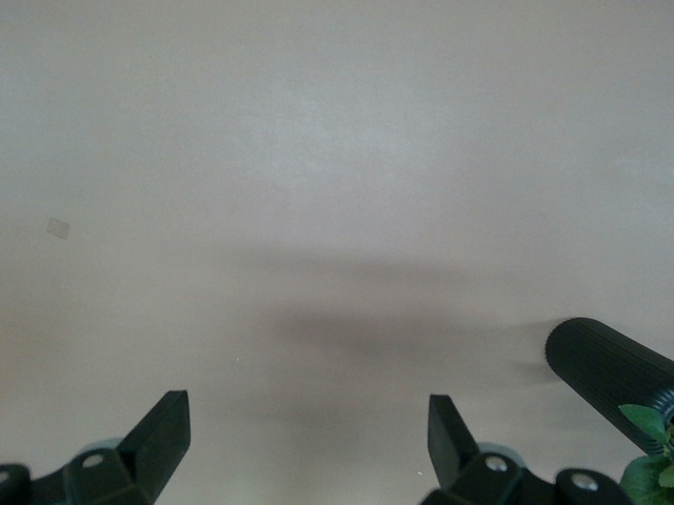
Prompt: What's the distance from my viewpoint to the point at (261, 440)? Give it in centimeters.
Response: 59.6

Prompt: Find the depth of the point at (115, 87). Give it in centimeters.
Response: 52.1

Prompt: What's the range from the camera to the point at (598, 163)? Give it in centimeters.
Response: 53.4

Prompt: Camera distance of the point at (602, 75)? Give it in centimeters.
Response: 51.7

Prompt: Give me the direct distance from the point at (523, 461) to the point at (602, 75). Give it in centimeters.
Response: 54.8

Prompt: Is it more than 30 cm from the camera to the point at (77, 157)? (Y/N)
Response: Y

